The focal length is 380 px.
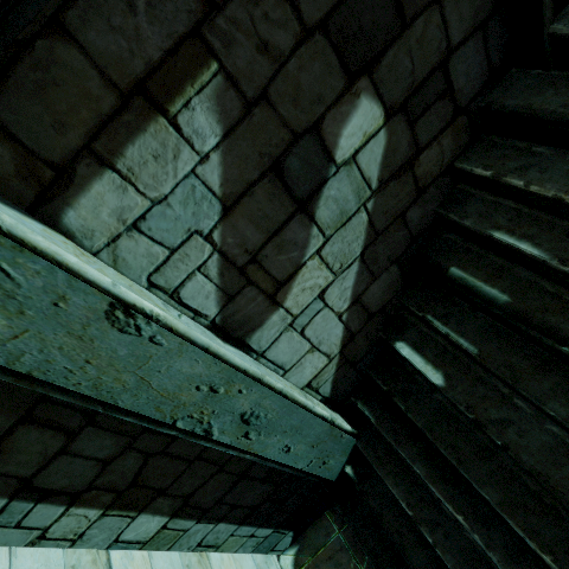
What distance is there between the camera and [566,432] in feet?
7.43

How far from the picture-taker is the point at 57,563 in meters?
2.35

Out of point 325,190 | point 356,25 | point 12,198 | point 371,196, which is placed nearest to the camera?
point 12,198

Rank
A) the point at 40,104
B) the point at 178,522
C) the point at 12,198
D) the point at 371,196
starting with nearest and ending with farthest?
the point at 40,104
the point at 12,198
the point at 371,196
the point at 178,522

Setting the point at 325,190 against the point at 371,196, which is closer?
the point at 325,190

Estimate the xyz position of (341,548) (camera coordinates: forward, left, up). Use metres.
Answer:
(3.81, -0.60, -2.75)

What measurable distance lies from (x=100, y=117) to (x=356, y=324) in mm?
2293

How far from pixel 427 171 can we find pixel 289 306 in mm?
1354

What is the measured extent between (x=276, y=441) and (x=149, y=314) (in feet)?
5.56

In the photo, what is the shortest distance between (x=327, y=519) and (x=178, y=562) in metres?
1.69

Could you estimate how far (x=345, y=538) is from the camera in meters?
3.84

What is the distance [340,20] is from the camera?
74.8 inches

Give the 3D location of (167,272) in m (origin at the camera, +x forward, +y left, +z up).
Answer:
(2.11, 0.64, 0.06)

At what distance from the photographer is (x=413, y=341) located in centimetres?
315

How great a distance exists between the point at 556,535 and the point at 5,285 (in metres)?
3.25

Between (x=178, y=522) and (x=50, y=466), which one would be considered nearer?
(x=50, y=466)

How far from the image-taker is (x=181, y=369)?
7.12 feet

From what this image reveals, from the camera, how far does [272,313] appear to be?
2.63m

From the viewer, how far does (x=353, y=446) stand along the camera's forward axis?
12.1 feet

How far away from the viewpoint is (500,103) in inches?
97.5

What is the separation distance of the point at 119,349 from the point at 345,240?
1572 millimetres

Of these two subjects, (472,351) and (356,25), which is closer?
(356,25)

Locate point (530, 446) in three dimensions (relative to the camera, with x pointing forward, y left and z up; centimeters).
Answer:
(232, -156, -103)
